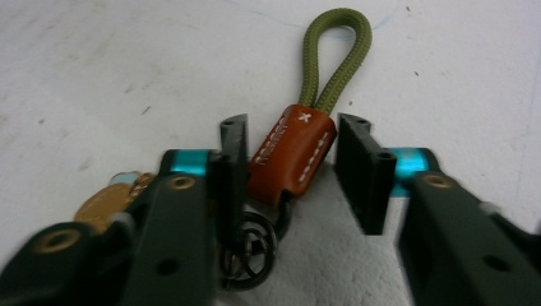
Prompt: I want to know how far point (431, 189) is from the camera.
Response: around 6.7 cm

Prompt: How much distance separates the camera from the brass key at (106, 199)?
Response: around 9.5 cm

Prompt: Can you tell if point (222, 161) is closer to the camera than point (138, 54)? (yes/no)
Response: yes

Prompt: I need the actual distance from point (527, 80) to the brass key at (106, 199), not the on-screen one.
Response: around 18.2 cm

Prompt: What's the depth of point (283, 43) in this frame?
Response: around 13.3 cm

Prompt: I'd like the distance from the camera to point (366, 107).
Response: around 12.0 cm

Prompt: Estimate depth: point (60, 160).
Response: around 10.8 cm

